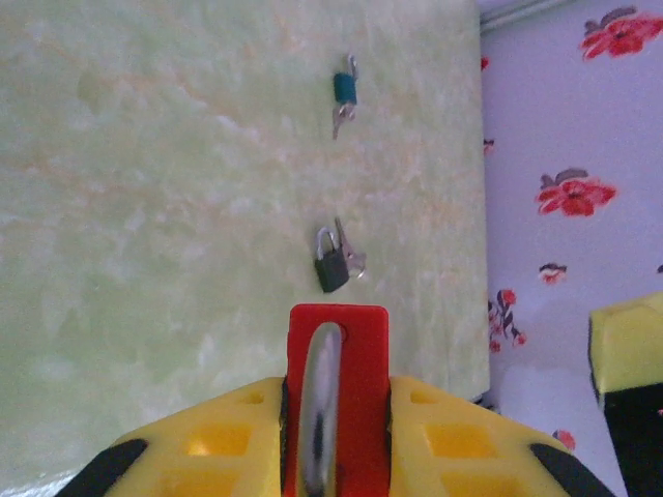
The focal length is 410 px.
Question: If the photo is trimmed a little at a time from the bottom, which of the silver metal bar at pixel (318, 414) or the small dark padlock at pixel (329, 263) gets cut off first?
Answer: the silver metal bar

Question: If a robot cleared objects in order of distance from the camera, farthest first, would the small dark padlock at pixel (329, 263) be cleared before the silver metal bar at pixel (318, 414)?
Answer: yes

